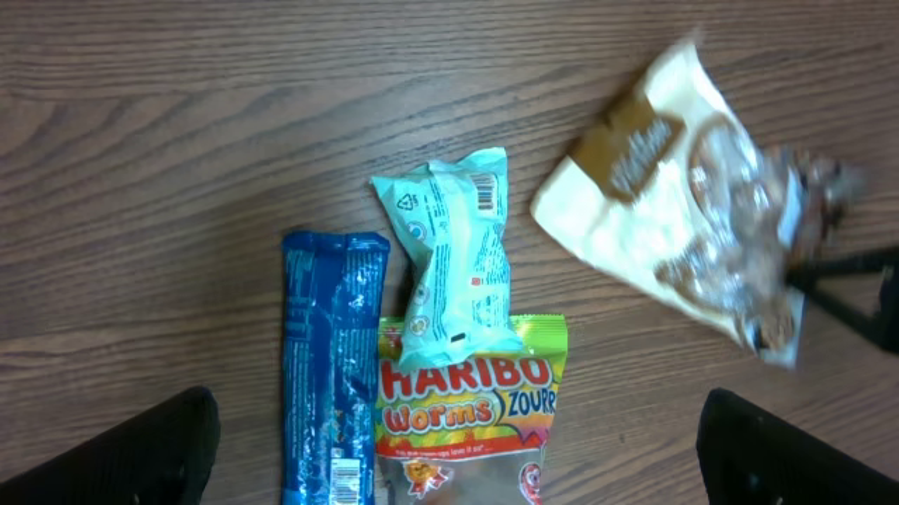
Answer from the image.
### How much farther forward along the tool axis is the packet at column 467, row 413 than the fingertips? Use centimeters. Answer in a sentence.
In the pointing direction, the distance still to close between the jaws and the packet at column 467, row 413 is 12.7 cm.

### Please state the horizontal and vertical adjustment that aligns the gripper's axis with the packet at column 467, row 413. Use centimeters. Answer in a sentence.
It's 1.0 cm to the right and 12.8 cm down in the gripper's frame.

